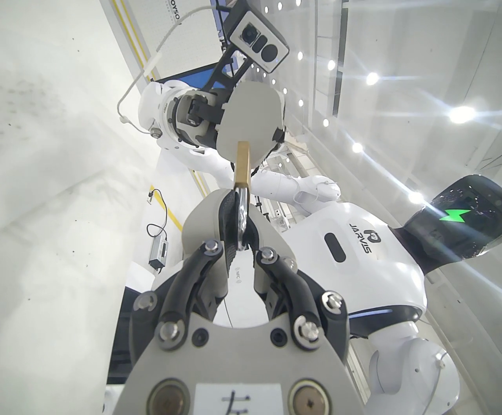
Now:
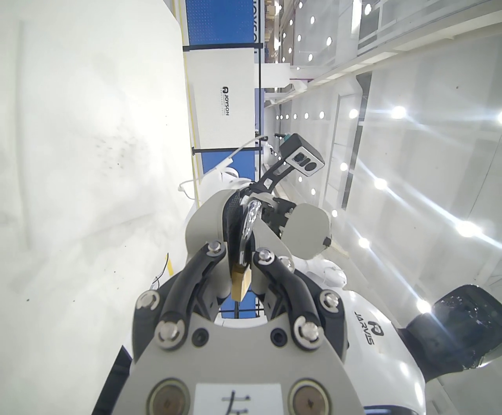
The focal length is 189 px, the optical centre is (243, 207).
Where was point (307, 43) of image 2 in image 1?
out of view
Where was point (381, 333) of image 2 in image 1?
[378, 240]
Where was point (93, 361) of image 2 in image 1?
[88, 339]
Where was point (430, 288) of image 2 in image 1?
[422, 180]
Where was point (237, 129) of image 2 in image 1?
[197, 41]
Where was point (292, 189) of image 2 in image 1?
hidden
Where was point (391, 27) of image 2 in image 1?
out of view
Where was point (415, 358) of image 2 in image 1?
[413, 255]
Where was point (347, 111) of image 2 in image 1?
out of view
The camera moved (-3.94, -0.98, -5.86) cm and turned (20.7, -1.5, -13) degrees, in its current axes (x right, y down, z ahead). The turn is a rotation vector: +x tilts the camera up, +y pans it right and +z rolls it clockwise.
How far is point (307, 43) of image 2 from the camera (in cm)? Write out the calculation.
Match in image 1: out of view, so can't triangulate
Depth ≈ 576.0 cm
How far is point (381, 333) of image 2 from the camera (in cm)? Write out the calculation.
Match in image 1: (378, 240)
Lens distortion: too large to triangulate
Depth ≈ 38.0 cm
